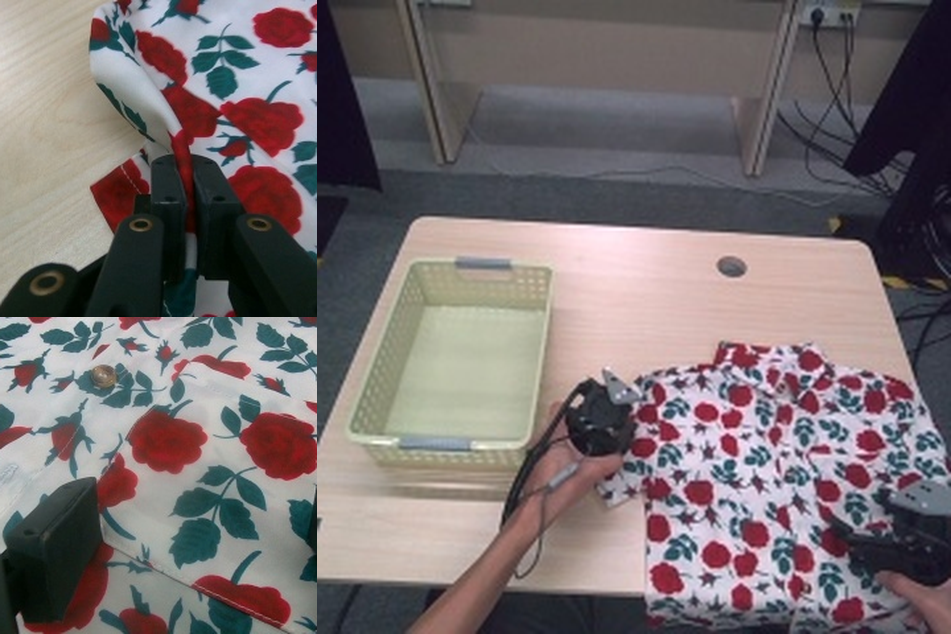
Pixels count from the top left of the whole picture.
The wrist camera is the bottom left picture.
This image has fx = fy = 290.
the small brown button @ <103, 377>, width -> roughly 1.2 cm
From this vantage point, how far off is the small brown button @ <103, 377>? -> roughly 14.4 cm
